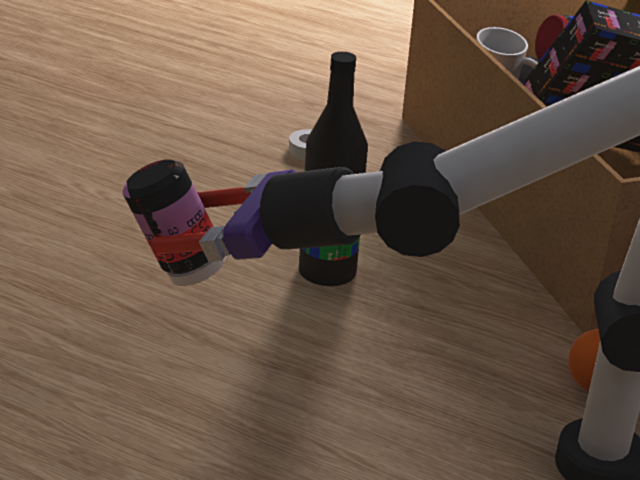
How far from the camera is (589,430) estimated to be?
1.282 m

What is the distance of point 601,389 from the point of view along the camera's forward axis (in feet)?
4.098

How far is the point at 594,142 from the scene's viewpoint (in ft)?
3.429

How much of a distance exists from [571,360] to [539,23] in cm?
74.0

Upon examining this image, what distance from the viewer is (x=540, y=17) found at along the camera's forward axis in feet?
6.468

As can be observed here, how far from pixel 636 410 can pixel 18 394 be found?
2.175ft

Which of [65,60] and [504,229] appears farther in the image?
[65,60]

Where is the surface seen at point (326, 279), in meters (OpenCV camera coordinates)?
(0.008, 0.050, 1.579)

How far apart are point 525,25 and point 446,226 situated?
102.0 centimetres

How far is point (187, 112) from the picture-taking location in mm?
1967

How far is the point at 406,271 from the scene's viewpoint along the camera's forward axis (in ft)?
5.327

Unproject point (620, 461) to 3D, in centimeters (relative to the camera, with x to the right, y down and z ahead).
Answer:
(31.1, 22.9, 128.7)

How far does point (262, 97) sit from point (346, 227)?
38.55 inches

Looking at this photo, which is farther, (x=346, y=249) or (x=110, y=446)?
(x=346, y=249)

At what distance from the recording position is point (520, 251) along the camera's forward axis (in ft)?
5.455

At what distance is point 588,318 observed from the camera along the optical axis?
1515mm

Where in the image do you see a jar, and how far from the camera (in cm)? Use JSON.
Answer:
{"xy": [170, 215], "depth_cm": 116.9}

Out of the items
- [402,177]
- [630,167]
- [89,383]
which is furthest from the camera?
[630,167]
